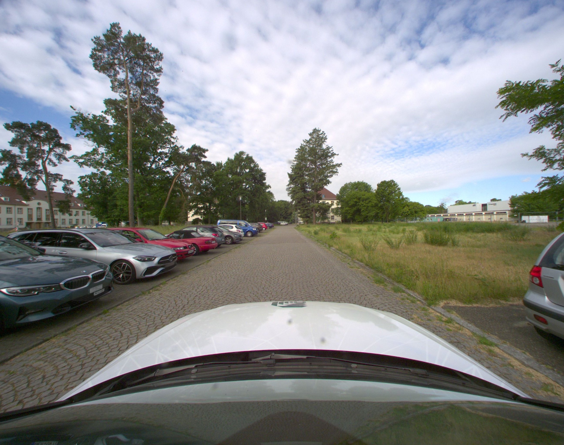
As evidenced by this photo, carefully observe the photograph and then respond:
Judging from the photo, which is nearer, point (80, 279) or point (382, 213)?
point (80, 279)

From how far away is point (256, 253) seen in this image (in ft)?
34.7

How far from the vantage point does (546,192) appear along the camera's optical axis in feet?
18.6

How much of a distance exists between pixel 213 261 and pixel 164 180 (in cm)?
4717

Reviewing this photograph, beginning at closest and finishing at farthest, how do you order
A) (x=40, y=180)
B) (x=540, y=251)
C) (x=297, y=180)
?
(x=540, y=251) → (x=40, y=180) → (x=297, y=180)

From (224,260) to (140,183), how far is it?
153 ft

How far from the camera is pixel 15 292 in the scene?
301cm

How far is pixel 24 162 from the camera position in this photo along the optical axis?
39.4 metres

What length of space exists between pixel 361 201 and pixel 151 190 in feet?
185

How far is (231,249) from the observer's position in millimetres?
12985

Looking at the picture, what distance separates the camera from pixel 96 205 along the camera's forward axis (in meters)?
59.8

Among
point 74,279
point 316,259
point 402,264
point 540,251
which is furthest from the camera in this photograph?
point 316,259

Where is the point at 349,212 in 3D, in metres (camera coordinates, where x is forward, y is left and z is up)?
(71.05, -21.35, 2.85)

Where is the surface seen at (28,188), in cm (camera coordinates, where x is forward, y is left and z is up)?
(3996, 4881, 607)

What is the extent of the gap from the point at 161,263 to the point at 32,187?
5763 centimetres

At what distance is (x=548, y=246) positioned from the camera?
2.42m

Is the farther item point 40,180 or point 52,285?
point 40,180

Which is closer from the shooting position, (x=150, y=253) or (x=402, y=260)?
(x=150, y=253)

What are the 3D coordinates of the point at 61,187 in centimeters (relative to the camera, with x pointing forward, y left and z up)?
(4354, 4633, 683)

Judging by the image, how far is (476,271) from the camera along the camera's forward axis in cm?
523

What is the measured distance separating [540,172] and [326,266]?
783 centimetres

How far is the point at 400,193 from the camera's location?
51386 mm

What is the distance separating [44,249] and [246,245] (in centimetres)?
1049
